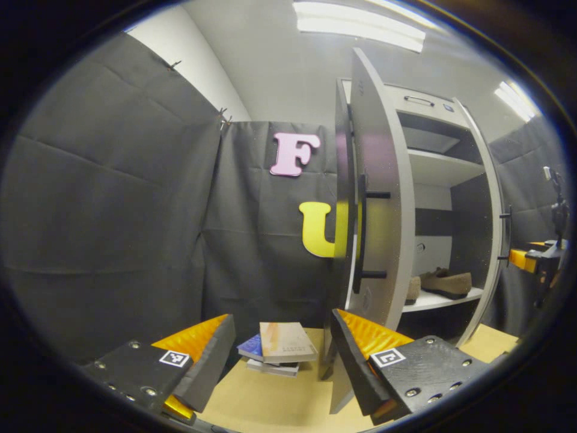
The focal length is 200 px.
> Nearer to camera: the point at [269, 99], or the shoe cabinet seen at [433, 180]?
The shoe cabinet seen at [433, 180] is nearer.
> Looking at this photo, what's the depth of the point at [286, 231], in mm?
It's about 1000 mm away.
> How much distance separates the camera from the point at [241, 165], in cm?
Around 106.7 cm.
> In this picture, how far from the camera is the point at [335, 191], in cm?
That's 105.0 cm.
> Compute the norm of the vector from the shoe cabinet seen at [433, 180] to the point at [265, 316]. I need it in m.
I'd say 1.090 m.
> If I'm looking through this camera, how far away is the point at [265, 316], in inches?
The camera is 35.7 in from the point at [265, 316].
